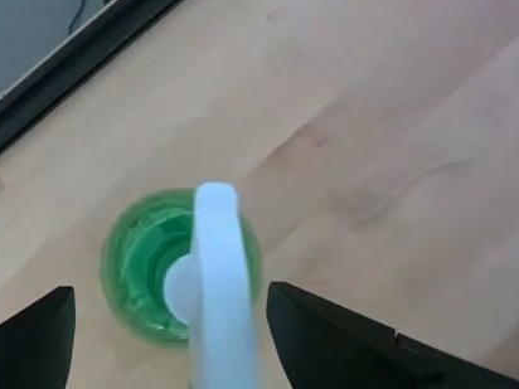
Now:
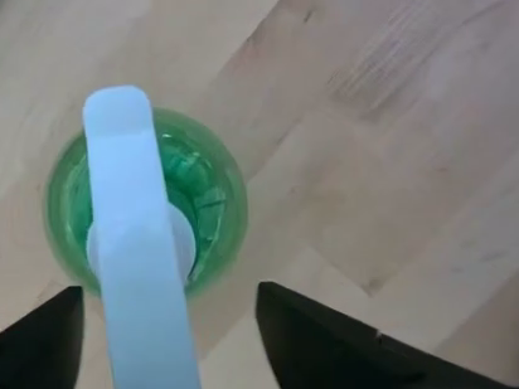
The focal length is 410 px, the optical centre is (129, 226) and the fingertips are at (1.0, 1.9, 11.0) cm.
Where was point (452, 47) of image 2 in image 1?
[422, 188]
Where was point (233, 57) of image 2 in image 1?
[262, 161]
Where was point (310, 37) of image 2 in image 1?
[321, 159]
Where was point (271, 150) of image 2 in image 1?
[284, 236]
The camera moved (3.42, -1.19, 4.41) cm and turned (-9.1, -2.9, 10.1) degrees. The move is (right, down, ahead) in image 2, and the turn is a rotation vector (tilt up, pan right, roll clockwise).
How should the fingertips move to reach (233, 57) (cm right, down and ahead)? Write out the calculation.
Same point in image 1: (262, 161)
Lens distortion: small
Without the rotation = (262, 161) rotated by (9.1, 2.9, -10.1) degrees = (271, 64)
Shift in x = 271 - 233 = 38 px
Pixels from centre = 271 - 129 = 142 px
Depth = (focal length * move right - pixels from centre * move ahead) / shift = (410 * 3.42 - 142 * 4.41) / 38 = (1402.2 - 626.22) / 38 = 775.98 / 38 = 20.4 cm
Right of the camera = (x - centre x) * depth / focal length = (233 - 129) * 20.4 / 410 = 5.2 cm
Down from the camera = (y - centre y) * depth / focal length = (57 - 226) * 20.4 / 410 = -8.4 cm
From the fingertips = (right, down, depth) - fingertips = (5.2, -8.4, 20.4) - (1.0, 1.9, 11.0) = (4.2, -10.3, 9.4) cm
If I closed now, would that point be between the fingertips? no
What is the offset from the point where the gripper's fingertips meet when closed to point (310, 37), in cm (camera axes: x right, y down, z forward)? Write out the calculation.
Same point in image 1: (321, 159)
Lens distortion: small
Without the rotation = (321, 159) rotated by (9.1, 2.9, -10.1) degrees = (335, 50)
Shift in x = 335 - 310 = 25 px
Pixels from centre = 335 - 129 = 206 px
Depth = (focal length * move right - pixels from centre * move ahead) / shift = (410 * 3.42 - 206 * 4.41) / 25 = (1402.2 - 908.46) / 25 = 493.74 / 25 = 19.7 cm
Right of the camera ~ 8.8 cm
Down from the camera ~ -9.2 cm
From the fingertips = (right, down, depth) - fingertips = (8.8, -9.2, 19.7) - (1.0, 1.9, 11.0) = (7.8, -11.1, 8.7) cm
If I closed now, would that point be between the fingertips? no
